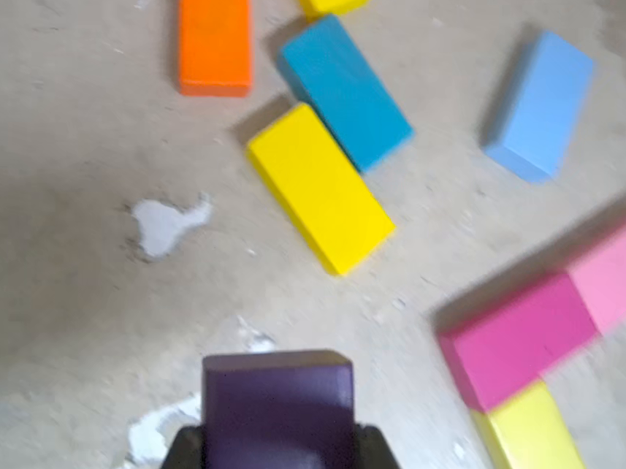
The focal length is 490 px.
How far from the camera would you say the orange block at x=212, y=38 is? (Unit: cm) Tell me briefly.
About 19.6 centimeters.
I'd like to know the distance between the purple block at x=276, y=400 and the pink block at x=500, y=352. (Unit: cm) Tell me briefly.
Around 13.7 centimeters.
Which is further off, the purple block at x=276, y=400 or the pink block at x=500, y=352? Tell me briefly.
The pink block is deeper.
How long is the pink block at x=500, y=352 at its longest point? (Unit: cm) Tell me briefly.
6.4 centimeters or so.
